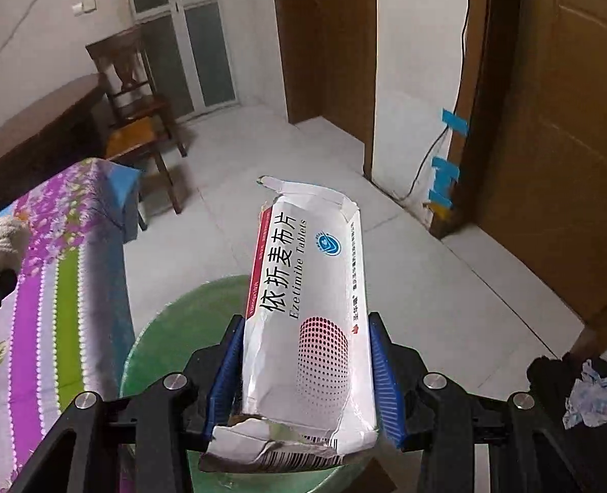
Tell me how far into the scene point (389, 103) sits, measured from the camera.
1: 0.3 meters 2: 1.2 meters 3: 0.6 meters 4: 2.3 meters
-> 2: 1.2 meters
Estimate the distance from the camera to point (107, 146).
1: 1.3 meters 2: 0.7 meters 3: 0.3 meters
-> 1: 1.3 meters
Guess how far point (165, 283) is from the lens.
1: 0.6 meters 2: 0.9 meters 3: 1.3 meters
-> 3: 1.3 meters
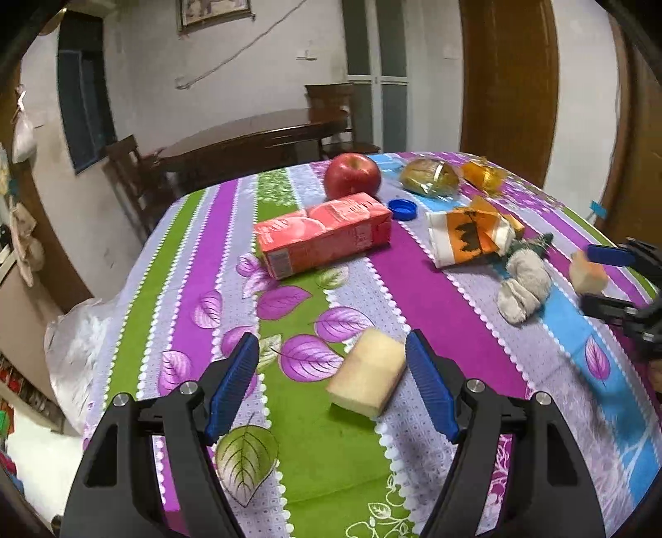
Tell me how far into the scene point (311, 324) sits, measured from the camera.
1: 0.1 meters 2: 0.2 meters
-> 2: 0.2 meters
Estimate the distance from the camera to point (126, 248).
1: 0.8 meters 2: 1.3 meters
-> 2: 1.3 meters
Guess how far point (377, 104) is from the lens.
1: 3.8 meters 2: 7.2 meters 3: 2.0 meters
-> 3: 2.0 meters
